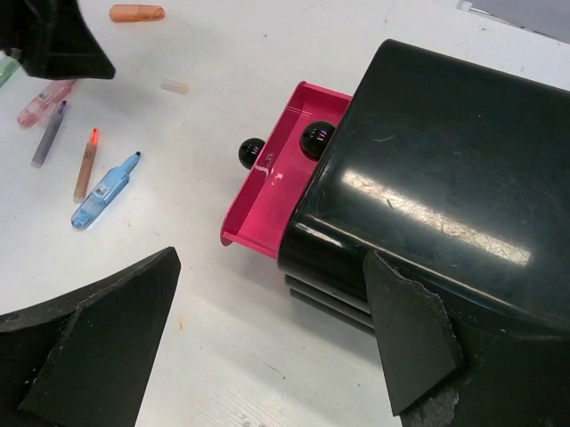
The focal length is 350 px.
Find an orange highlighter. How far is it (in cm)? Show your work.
Position in the image: (121, 12)
Edge pixels: (109, 13), (165, 13)
Size in the image = 165 - 109 = 56 px
Actual size ≈ 8.7 cm
Distance from the camera = focal length * actual size / size in the image = 350 * 8.7 / 56 = 54.4 cm
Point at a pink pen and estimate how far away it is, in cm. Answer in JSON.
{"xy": [58, 89], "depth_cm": 48.8}
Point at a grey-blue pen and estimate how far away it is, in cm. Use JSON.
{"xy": [56, 120], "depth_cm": 47.3}
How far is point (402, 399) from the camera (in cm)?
10.5
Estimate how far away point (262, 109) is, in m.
0.46
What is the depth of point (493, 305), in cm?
17.8
